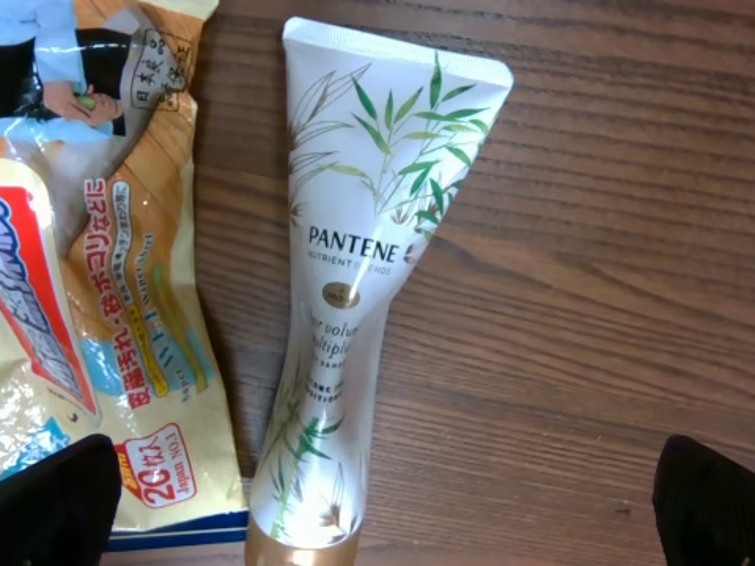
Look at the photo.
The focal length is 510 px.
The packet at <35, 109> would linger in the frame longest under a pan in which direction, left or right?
left
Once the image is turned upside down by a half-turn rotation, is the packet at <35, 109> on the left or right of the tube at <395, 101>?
right
